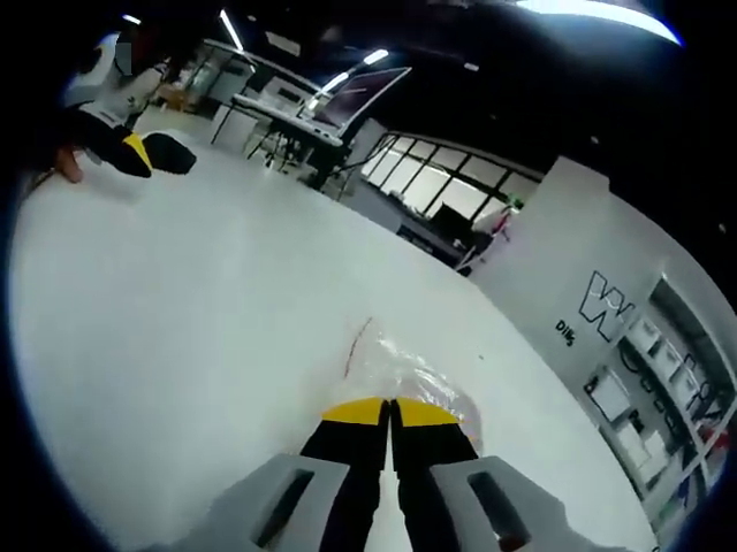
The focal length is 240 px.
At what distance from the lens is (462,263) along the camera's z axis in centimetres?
261.7

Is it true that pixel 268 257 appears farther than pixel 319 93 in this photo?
No

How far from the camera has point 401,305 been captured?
0.294 meters

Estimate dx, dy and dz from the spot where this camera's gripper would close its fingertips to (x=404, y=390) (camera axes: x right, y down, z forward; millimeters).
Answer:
(5, 21, 38)

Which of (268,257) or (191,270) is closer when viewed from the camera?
(191,270)

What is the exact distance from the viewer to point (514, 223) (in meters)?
2.460

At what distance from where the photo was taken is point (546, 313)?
211.4 centimetres

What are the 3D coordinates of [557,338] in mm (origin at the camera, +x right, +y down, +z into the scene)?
(1796, 543, 1977)

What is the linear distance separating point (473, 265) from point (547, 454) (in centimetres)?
274.3

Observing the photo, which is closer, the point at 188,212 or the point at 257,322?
the point at 257,322

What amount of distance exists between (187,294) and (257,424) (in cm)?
8.3

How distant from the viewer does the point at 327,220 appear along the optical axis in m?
0.399

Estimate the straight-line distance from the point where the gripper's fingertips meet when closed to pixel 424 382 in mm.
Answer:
69

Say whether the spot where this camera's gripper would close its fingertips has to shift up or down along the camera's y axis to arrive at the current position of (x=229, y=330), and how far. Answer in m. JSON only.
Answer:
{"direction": "up", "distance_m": 0.031}

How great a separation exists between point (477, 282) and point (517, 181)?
1.992 meters

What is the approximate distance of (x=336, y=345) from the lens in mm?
163

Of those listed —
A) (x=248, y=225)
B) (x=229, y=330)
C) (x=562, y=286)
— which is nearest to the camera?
(x=229, y=330)

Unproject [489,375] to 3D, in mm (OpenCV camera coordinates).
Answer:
(143, 119, 285)

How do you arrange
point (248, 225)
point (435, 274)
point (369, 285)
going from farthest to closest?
1. point (435, 274)
2. point (369, 285)
3. point (248, 225)

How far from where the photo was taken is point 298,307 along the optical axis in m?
0.169

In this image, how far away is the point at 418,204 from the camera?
14.797ft

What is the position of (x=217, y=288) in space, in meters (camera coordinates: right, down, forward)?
(-0.104, 0.001, 0.127)

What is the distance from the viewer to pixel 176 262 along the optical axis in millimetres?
115

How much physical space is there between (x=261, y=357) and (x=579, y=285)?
9.044ft

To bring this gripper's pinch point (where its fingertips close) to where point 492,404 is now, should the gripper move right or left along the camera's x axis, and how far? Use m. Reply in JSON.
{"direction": "right", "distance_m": 0.108}

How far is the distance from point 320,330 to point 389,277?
0.201 metres

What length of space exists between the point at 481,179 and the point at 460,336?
414.0cm
